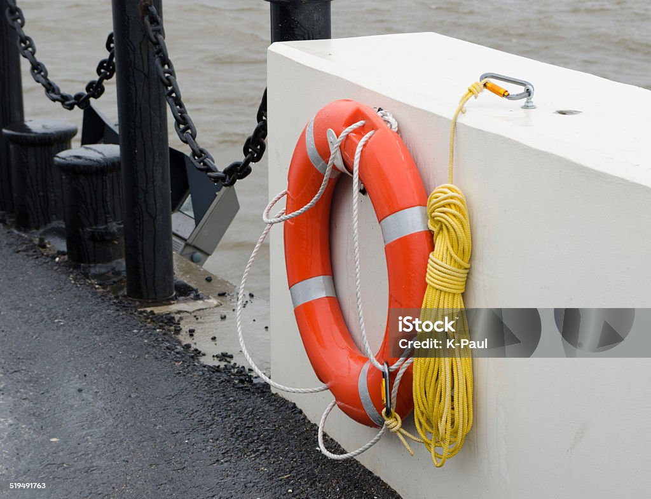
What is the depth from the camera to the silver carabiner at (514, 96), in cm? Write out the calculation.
Edge pixels: (479, 76), (535, 106)
Physical size across the line of sight ≈ 15.2 cm
Size in the image = sqrt((535 - 479)^2 + (106 - 76)^2) = 64 px
Focal length ≈ 850 px
Depth = focal length * physical size / size in the image = 850 * 15.2 / 64 = 201.9 cm
